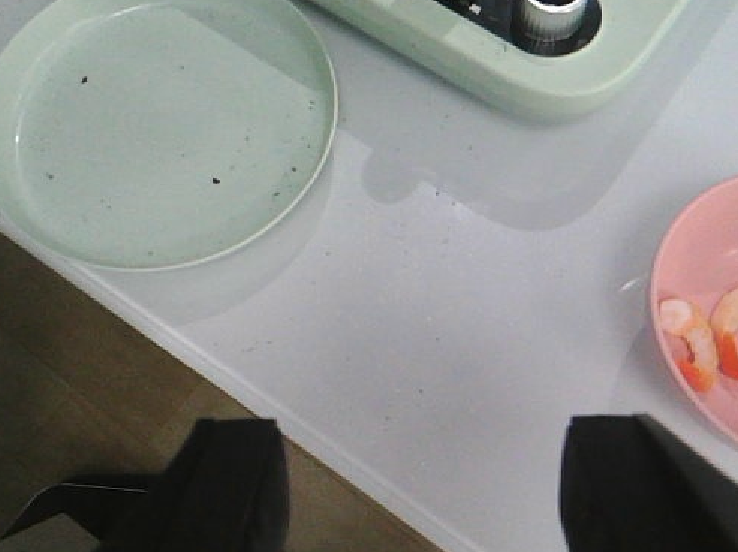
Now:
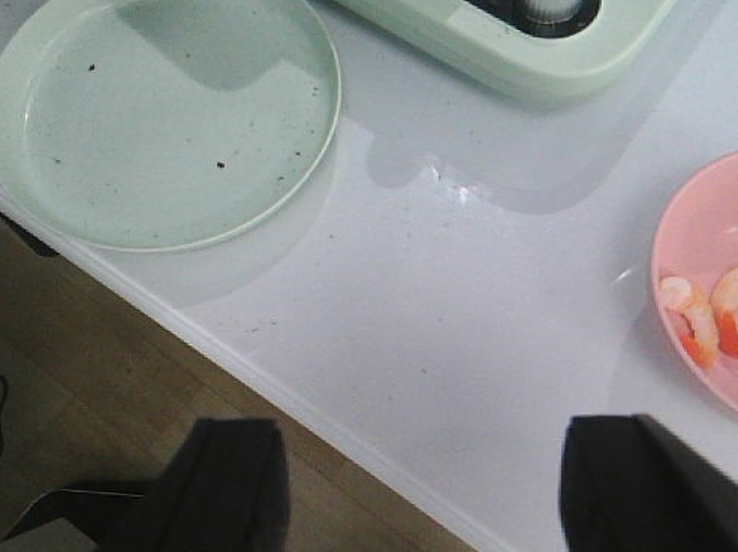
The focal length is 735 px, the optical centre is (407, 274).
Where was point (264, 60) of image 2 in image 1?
[259, 72]
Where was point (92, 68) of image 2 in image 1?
[84, 80]
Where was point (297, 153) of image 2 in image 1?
[293, 168]
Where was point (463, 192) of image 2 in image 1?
[460, 208]
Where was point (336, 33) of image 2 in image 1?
[332, 46]
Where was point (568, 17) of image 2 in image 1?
[567, 34]
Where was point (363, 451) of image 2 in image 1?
[359, 474]
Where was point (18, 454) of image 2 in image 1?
[19, 447]
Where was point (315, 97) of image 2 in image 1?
[311, 111]
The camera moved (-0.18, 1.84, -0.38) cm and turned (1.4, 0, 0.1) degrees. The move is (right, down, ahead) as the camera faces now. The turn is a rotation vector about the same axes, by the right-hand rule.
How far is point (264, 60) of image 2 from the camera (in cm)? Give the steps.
In image 1: (259, 72)
Lens distortion: small
With the camera's turn undone = (259, 72) rotated by (-1.4, 0, -0.1) degrees = (260, 91)
Disparity in y = 91 - 60 = 31 px
Pixels from centre = 91 - 274 = -183 px
Depth = (focal length × move down - pixels from centre × move ahead) / disparity = (735 × 1.84 - (-183) × (-0.38)) / 31 = (1352.4 - 69.54) / 31 = 1282.86 / 31 = 41.4 cm
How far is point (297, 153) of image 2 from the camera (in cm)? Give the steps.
In image 1: (293, 168)
Lens distortion: small
With the camera's turn undone = (293, 168) rotated by (-1.4, 0, -0.1) degrees = (293, 186)
Disparity in y = 186 - 153 = 33 px
Pixels from centre = 186 - 274 = -88 px
Depth = (focal length × move down - pixels from centre × move ahead) / disparity = (735 × 1.84 - (-88) × (-0.38)) / 33 = (1352.4 - 33.44) / 33 = 1318.96 / 33 = 40.0 cm
